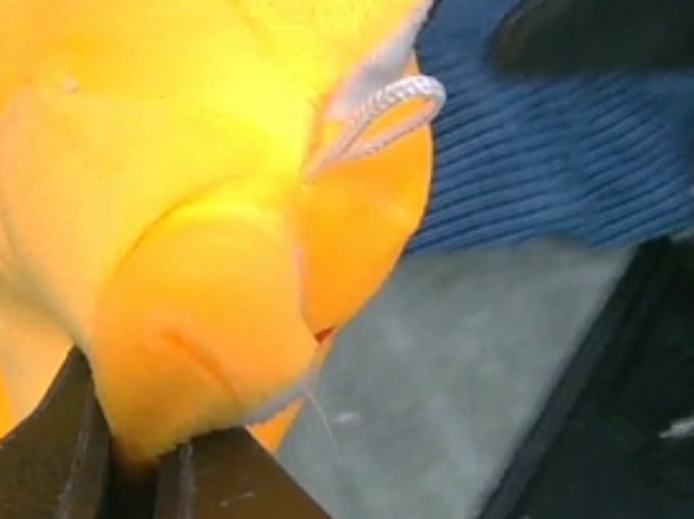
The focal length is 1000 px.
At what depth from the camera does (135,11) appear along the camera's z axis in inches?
4.84

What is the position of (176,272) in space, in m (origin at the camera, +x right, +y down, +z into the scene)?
(-0.019, 0.001, 0.107)

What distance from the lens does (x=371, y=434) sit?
46.7cm

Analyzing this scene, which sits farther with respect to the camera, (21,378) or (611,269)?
(611,269)

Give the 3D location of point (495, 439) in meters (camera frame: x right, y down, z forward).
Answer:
(0.069, 0.086, 0.491)

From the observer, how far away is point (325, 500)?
1.471 ft

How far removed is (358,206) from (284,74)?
0.91 inches

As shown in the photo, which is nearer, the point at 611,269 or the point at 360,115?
the point at 360,115

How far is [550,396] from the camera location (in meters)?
0.513

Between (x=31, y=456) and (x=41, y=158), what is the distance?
4.3 centimetres

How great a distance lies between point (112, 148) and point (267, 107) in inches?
0.76

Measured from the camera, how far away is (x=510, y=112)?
0.485 m

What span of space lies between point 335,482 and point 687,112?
280 millimetres

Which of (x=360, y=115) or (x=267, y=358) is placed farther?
(x=360, y=115)

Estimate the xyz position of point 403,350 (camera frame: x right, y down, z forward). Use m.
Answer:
(0.026, 0.044, 0.488)

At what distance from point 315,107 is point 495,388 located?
0.393m

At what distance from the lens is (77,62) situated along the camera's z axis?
0.123m

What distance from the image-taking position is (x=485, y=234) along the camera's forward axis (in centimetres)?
48.4

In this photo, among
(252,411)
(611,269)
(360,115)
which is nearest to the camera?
(252,411)

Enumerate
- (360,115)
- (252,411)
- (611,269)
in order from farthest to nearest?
(611,269)
(360,115)
(252,411)

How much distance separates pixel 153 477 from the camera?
0.089 meters

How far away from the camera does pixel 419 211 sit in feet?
0.480

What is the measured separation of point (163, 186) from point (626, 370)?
1.462 feet
